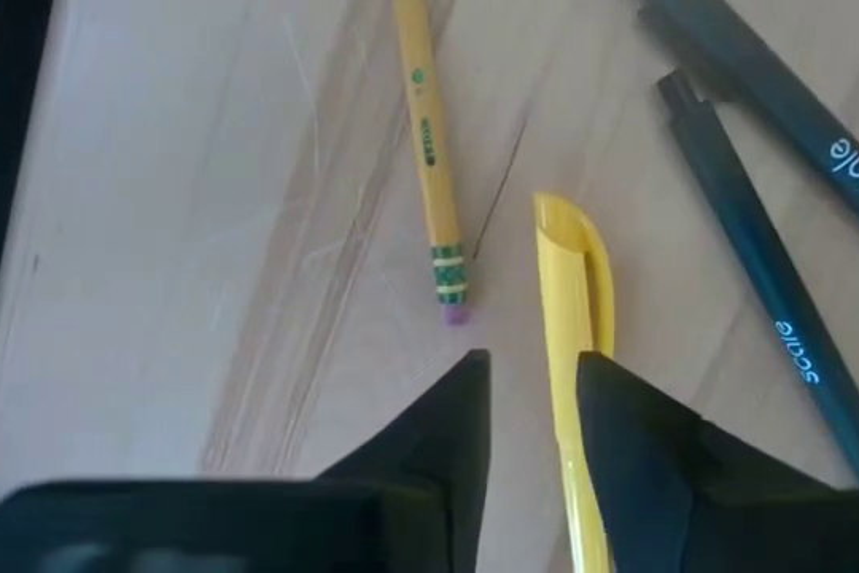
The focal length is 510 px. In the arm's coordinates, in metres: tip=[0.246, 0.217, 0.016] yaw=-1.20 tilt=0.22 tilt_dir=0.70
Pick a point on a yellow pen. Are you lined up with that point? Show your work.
Yellow pen: pixel (570, 303)
Spot straight below the gripper: (534, 348)
Offset right in the picture ≈ 0.007 m
Offset up in the picture ≈ 0.013 m
Picture right, in the arm's axes = (cos(yaw), sin(yaw)) = (cos(-1.20), sin(-1.20)) = (0.362, -0.932)
Picture up, in the arm's axes = (-sin(yaw), cos(yaw)) = (0.932, 0.362)
Move = offset right · picture right + offset up · picture up = 0.007 · (0.362, -0.932) + 0.013 · (0.932, 0.362) = (0.015, -0.002) m
Goal = tip + move = (0.246, 0.217) + (0.015, -0.002) = (0.261, 0.215) m
Distance to move = √(0.015² + (-0.002)²) = 0.015 m
Lined up (within 0.02 m)? 0.015 < 0.02, so yes
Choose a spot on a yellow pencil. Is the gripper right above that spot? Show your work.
Yellow pencil: pixel (427, 145)
Spot straight below the gripper: (534, 348)
Offset right in the picture ≈ -0.025 m
Offset up in the picture ≈ 0.048 m
Picture right, in the arm's axes = (cos(yaw), sin(yaw)) = (cos(-1.20), sin(-1.20)) = (0.362, -0.932)
Picture up, in the arm's axes = (-sin(yaw), cos(yaw)) = (0.932, 0.362)
Move = offset right · picture right + offset up · picture up = -0.025 · (0.362, -0.932) + 0.048 · (0.932, 0.362) = (0.036, 0.041) m
Goal = tip + move = (0.246, 0.217) + (0.036, 0.041) = (0.282, 0.258) m
Distance to move = √(0.036² + 0.041²) = 0.055 m
Lined up (within 0.02 m)? 0.055 ≥ 0.02, so no
